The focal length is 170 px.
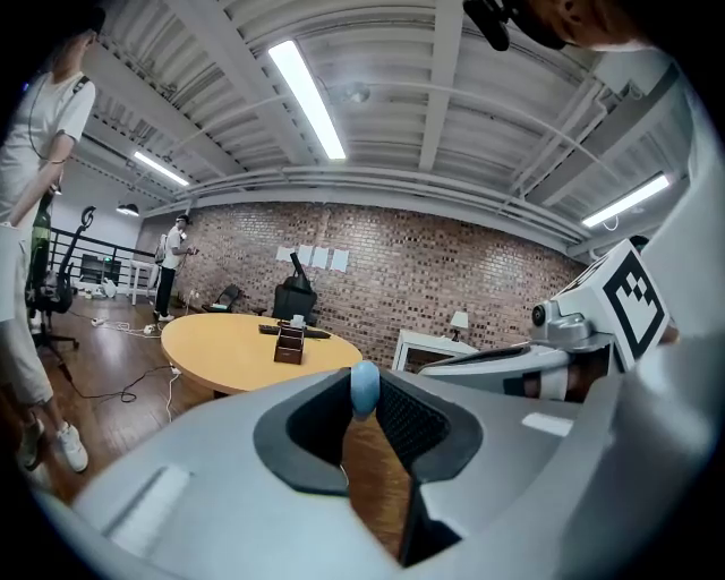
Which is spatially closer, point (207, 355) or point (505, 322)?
point (207, 355)

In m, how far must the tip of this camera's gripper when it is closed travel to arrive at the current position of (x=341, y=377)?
0.025

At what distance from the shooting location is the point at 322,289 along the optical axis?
2.306 meters

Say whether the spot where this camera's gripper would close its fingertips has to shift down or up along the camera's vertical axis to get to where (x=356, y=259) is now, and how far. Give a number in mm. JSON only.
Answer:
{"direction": "up", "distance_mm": 428}

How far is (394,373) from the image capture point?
101mm

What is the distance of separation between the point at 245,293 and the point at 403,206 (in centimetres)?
282.3

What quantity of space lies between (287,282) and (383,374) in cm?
207.9

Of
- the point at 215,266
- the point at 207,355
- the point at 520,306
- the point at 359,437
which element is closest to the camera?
the point at 207,355

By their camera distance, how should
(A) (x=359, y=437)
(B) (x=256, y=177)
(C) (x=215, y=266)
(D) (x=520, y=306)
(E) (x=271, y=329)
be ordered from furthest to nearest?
(C) (x=215, y=266) → (B) (x=256, y=177) → (D) (x=520, y=306) → (A) (x=359, y=437) → (E) (x=271, y=329)

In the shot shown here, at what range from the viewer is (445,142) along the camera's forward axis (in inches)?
60.04

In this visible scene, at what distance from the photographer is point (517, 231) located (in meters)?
1.985

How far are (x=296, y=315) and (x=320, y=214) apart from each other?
5.990 ft

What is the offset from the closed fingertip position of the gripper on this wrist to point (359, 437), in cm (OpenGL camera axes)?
(-2.9, -111.4, -96.4)

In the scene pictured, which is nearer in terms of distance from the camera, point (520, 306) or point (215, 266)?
point (520, 306)

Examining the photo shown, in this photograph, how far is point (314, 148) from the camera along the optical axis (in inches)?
79.61

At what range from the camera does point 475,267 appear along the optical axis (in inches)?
80.78

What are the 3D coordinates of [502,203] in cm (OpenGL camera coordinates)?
(182.3, 110.1, -172.3)

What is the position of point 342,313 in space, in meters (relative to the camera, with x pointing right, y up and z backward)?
(-0.261, -0.340, -2.236)

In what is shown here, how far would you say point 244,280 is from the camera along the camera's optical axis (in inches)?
99.34

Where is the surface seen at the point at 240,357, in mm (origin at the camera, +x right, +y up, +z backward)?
(-444, -255, -522)

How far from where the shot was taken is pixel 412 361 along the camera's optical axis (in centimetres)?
204.8

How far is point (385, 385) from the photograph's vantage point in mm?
96

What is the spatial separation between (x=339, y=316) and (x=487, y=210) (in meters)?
2.657

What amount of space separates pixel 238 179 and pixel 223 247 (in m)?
1.280

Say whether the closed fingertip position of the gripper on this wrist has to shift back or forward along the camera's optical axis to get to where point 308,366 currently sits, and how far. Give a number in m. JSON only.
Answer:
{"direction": "forward", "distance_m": 0.506}

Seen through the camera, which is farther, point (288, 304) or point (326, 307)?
point (326, 307)

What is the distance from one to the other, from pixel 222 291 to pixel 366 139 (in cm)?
331.6
